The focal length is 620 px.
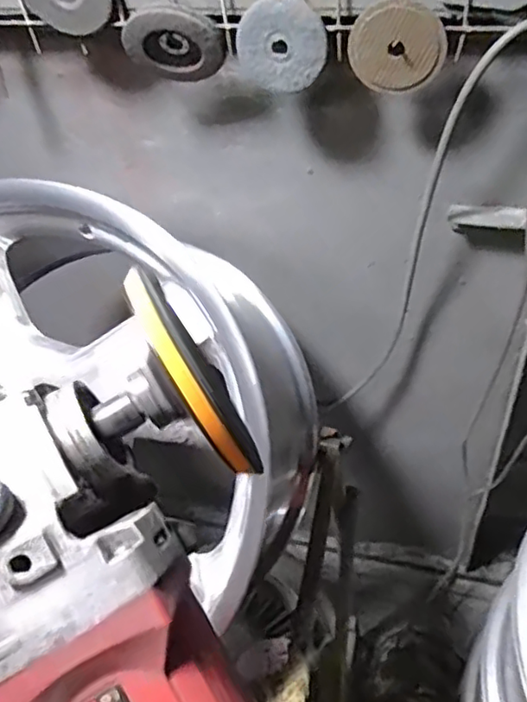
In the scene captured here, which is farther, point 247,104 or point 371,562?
point 371,562

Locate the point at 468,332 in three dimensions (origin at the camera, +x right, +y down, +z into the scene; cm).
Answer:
(28.1, -2.5, 83.3)

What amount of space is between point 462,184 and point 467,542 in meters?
0.824

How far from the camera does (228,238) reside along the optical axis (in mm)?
871

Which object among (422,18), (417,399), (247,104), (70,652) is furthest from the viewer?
(417,399)

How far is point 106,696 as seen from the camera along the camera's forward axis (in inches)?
10.71

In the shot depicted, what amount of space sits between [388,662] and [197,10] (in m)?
1.124

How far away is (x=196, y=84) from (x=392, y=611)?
110.2 cm

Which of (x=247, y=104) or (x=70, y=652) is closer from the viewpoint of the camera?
(x=70, y=652)

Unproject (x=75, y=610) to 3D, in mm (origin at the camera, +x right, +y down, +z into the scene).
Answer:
(-77, 107, 268)

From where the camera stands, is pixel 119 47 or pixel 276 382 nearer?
pixel 119 47

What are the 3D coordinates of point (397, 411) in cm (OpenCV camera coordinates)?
(22.3, 9.9, 101.9)

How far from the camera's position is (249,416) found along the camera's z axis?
554 mm

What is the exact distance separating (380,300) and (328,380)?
0.173 m

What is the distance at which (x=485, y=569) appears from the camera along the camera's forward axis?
1.264m

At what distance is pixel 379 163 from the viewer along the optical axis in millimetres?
687

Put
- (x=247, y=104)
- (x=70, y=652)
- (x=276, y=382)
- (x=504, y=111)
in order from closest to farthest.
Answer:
(x=70, y=652) < (x=504, y=111) < (x=247, y=104) < (x=276, y=382)

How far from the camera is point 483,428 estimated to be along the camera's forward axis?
94.0 centimetres

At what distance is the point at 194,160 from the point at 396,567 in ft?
3.085

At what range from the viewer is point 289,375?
30.57 inches

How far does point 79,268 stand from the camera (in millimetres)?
836

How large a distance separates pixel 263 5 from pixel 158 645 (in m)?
0.513

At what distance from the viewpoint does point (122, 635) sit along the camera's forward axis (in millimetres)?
270
